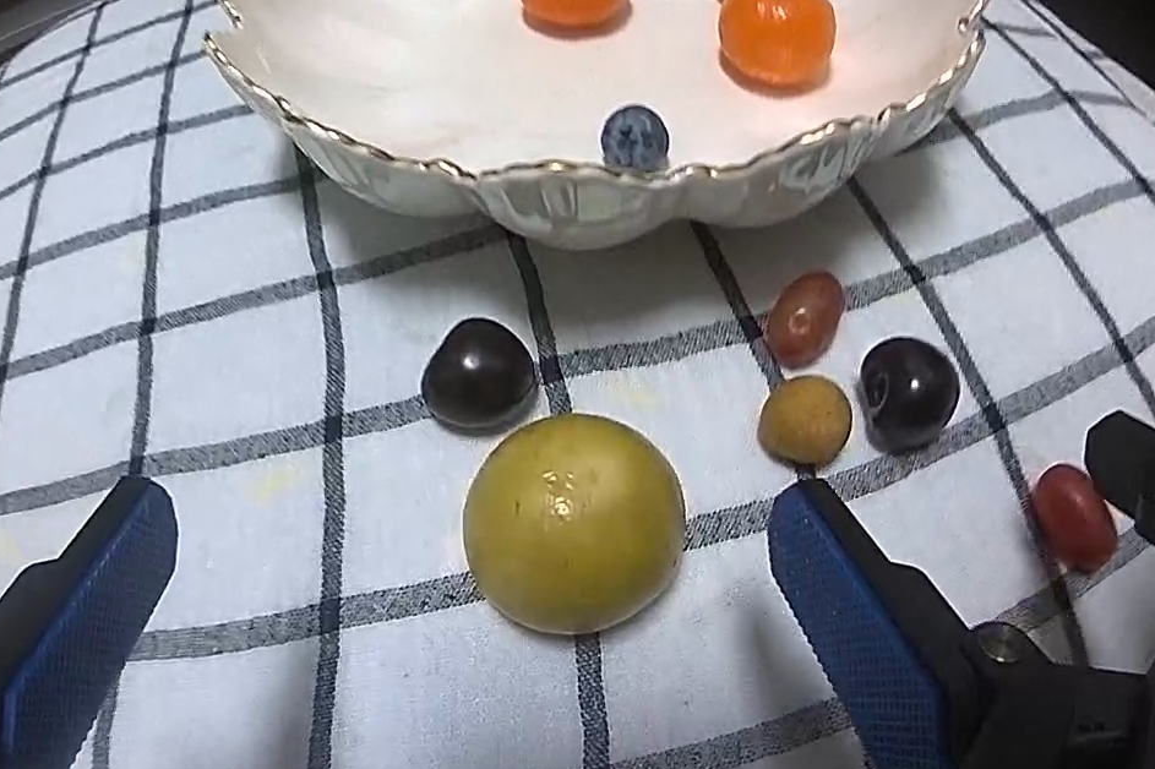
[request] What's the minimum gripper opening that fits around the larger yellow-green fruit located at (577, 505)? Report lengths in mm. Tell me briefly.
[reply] Maybe 45 mm.
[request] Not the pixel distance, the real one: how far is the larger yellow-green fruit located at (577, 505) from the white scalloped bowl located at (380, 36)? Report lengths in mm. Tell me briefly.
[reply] Best guess: 230 mm.
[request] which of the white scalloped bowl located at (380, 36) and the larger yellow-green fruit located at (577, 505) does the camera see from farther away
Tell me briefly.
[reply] The white scalloped bowl, I'd say.
